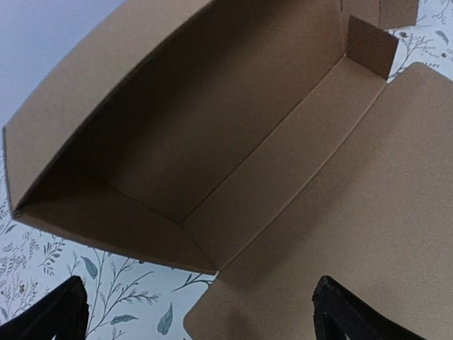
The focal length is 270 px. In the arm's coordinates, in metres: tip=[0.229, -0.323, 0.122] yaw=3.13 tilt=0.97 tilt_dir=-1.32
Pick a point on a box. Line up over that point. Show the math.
Box: pixel (124, 147)
Going straight down, the gripper lands at: (254, 292)
Offset right in the picture: about -0.052 m
Offset up in the picture: about 0.082 m
Picture right, in the arm's axes = (cos(yaw), sin(yaw)) = (cos(3.13), sin(3.13)) = (-1.000, 0.012)
Picture up, in the arm's axes = (-sin(yaw), cos(yaw)) = (-0.012, -1.000)
Move = offset right * picture right + offset up * picture up = -0.052 * (-1.000, 0.012) + 0.082 * (-0.012, -1.000) = (0.051, -0.083) m
New position = tip + move = (0.229, -0.323) + (0.051, -0.083) = (0.280, -0.406) m
Distance to move = sqrt(0.051^2 + (-0.083)^2) = 0.097 m
Lined up before the move (within 0.02 m)? 0.097 >= 0.02, so no
